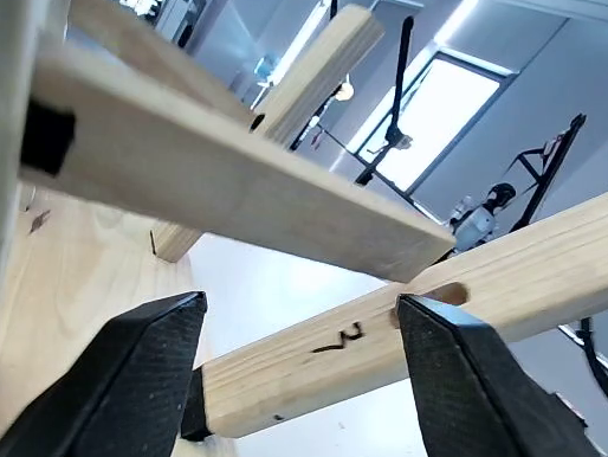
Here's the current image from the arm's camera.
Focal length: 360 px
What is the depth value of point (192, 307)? I'd estimate 8.5 cm.
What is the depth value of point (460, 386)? I'd estimate 6.2 cm.
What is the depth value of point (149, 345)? I'd estimate 6.8 cm.
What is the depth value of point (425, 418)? I'd estimate 7.6 cm.
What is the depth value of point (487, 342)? I'd estimate 6.3 cm.
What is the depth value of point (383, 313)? I'd estimate 12.6 cm.
